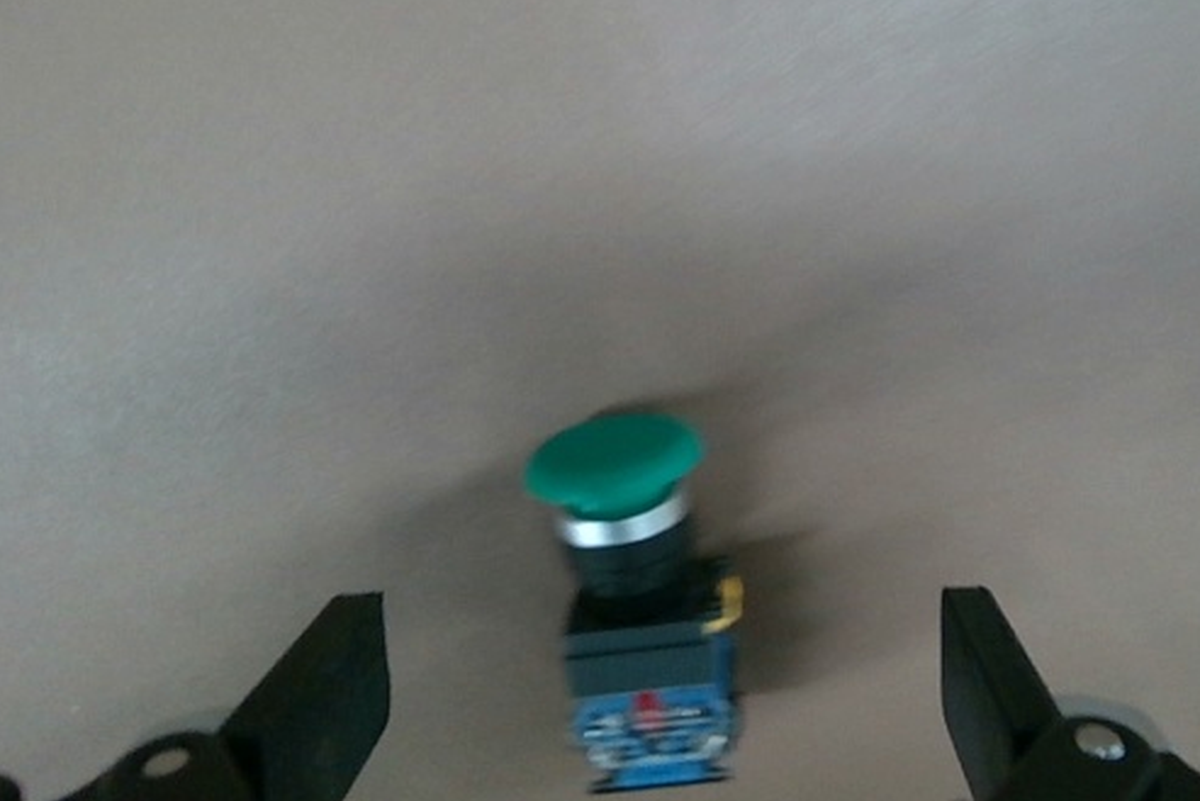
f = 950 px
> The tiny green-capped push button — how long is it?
I'd guess 3.8 cm.
